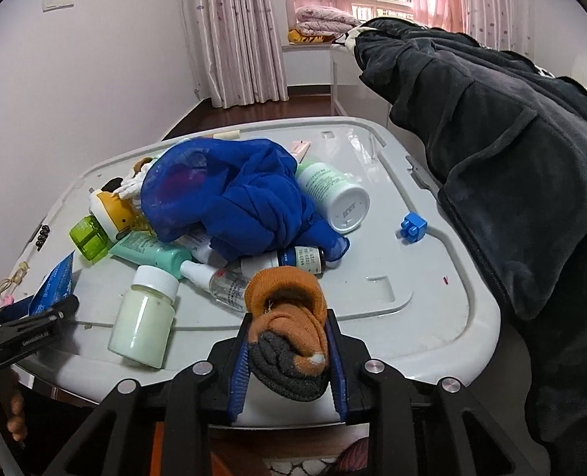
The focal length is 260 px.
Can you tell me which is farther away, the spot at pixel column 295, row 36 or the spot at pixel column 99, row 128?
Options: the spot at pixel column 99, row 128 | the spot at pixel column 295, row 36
the spot at pixel column 295, row 36
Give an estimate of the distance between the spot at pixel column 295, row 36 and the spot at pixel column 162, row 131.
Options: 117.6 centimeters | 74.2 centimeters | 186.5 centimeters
117.6 centimeters
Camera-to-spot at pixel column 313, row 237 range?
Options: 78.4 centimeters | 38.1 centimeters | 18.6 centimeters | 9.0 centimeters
18.6 centimeters
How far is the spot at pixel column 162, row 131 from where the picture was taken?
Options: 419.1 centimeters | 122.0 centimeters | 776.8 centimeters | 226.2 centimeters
122.0 centimeters
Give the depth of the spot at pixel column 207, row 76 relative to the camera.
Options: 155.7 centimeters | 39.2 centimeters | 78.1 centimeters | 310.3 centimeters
155.7 centimeters
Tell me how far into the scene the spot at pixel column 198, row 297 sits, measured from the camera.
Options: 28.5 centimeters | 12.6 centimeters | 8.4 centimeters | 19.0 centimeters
19.0 centimeters
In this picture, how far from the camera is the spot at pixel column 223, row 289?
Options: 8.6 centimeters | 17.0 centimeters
17.0 centimeters
